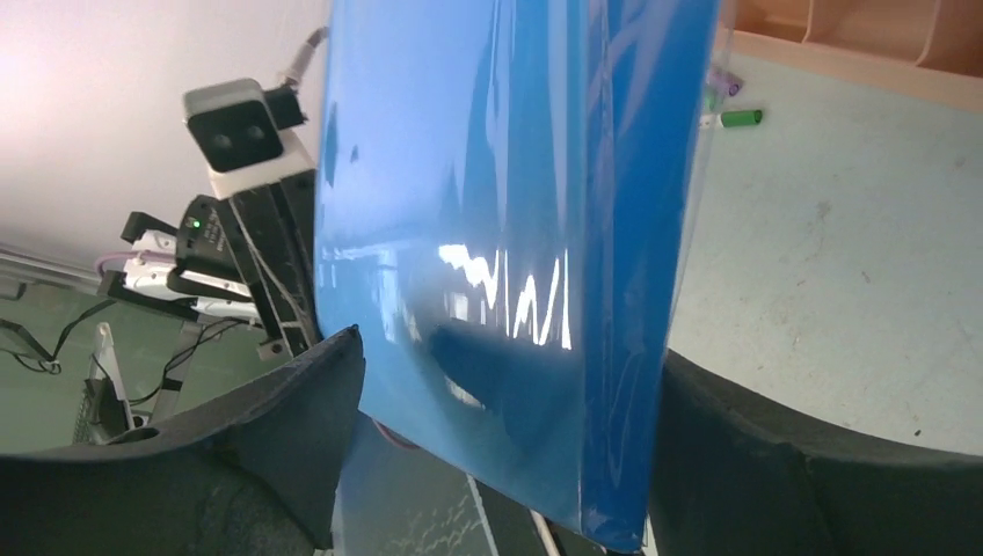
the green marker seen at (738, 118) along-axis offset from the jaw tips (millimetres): 273
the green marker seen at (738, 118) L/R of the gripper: right
